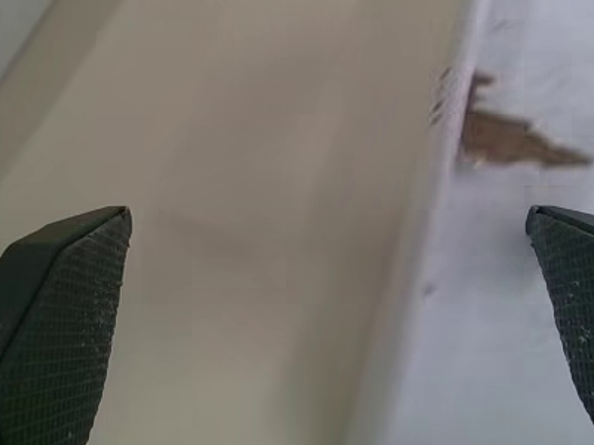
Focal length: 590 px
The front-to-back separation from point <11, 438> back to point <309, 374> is 51 mm.
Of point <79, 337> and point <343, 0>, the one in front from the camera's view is point <79, 337>.
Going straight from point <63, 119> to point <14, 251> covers 50 mm.
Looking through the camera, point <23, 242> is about 76 mm away.
